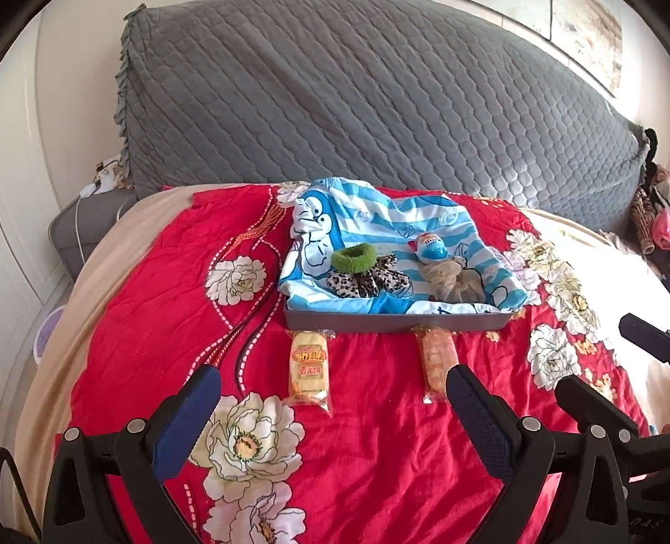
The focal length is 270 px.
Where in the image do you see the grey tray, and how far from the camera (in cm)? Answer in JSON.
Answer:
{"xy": [393, 323], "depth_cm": 31.5}

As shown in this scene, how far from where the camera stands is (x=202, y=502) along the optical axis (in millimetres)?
159

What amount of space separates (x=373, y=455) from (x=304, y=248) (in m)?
0.27

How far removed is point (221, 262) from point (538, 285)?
0.53 meters

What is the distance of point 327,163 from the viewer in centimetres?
65.4

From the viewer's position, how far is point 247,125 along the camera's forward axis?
58.1 cm

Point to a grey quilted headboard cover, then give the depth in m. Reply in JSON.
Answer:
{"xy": [384, 96], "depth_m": 0.564}

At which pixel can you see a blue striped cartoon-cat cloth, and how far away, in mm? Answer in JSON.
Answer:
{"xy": [384, 224], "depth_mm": 461}

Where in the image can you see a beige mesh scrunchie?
(454, 281)

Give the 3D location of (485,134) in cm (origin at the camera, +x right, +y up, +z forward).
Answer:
(42.1, 39.6, 61.0)

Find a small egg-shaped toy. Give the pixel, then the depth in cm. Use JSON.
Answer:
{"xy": [433, 246], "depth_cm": 38.3}

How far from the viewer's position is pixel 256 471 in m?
0.20

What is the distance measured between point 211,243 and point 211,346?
190mm

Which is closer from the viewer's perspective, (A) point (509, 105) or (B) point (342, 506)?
(B) point (342, 506)

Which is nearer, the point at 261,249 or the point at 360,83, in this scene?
the point at 261,249

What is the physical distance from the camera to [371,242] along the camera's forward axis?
0.46m

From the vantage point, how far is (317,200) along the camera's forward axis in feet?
1.42

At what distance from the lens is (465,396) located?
89 mm

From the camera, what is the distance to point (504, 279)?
12.54 inches

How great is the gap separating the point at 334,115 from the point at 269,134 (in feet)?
0.54

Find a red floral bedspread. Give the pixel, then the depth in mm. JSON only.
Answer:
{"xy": [363, 448], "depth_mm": 222}

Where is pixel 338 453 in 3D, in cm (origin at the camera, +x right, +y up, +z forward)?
(0.3, -17.2, 21.7)

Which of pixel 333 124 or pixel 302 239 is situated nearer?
pixel 302 239
